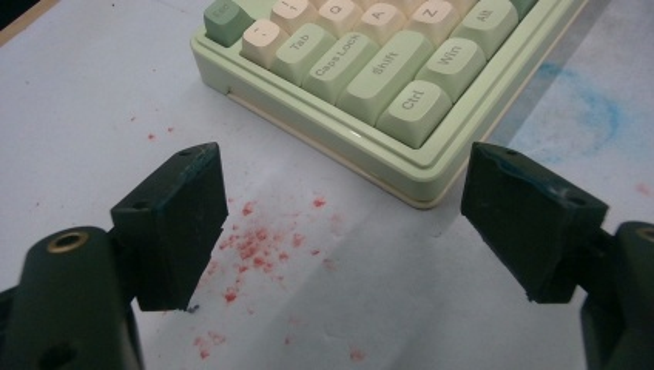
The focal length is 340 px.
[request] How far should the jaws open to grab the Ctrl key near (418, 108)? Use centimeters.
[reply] 2.3 centimeters
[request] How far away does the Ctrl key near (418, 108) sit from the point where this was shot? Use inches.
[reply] 4.4 inches
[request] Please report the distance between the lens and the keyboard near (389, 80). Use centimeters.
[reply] 12.0 centimeters
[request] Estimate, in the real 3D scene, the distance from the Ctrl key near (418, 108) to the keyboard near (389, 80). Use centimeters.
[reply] 1.6 centimeters
